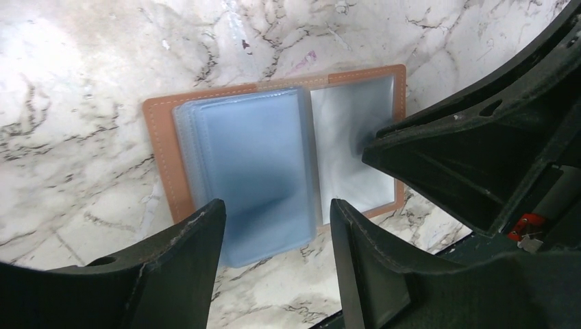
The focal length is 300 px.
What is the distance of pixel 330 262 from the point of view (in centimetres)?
22.2

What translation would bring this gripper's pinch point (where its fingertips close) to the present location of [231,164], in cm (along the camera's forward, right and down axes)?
(0.5, -2.5, -2.1)

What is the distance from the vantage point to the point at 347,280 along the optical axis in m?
0.108

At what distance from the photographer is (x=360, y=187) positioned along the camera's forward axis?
212 millimetres

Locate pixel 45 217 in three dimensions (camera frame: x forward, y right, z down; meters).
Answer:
(0.144, -0.122, 0.024)

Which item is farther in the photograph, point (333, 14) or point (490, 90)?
point (333, 14)

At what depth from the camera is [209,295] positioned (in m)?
0.120

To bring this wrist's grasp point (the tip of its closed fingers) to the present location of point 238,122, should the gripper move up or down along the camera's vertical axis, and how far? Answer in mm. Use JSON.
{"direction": "up", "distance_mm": 42}

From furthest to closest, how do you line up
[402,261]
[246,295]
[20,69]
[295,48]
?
[246,295] → [295,48] → [20,69] → [402,261]

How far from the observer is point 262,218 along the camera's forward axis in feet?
0.557

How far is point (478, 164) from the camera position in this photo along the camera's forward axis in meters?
0.138

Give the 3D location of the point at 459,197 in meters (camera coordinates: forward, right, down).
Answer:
(0.151, 0.085, 0.015)

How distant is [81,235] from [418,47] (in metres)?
0.230

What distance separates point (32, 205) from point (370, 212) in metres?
0.200

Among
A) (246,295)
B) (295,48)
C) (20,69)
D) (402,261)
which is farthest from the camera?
(246,295)

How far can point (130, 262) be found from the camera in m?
0.071

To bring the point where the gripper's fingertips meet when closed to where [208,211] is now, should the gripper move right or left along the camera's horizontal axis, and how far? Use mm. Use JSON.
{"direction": "left", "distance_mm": 28}

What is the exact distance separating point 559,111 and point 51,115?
0.207 meters

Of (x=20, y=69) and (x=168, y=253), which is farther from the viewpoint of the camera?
(x=20, y=69)

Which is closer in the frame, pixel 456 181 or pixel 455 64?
pixel 456 181

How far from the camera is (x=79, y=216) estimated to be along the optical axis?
0.149 meters

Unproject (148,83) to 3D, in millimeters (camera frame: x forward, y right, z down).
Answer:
(144, -71, -41)

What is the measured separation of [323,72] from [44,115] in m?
0.142

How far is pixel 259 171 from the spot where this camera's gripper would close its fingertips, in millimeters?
24

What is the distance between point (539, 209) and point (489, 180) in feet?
0.071

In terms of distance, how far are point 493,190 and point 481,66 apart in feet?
0.438

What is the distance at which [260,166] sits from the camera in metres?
0.161
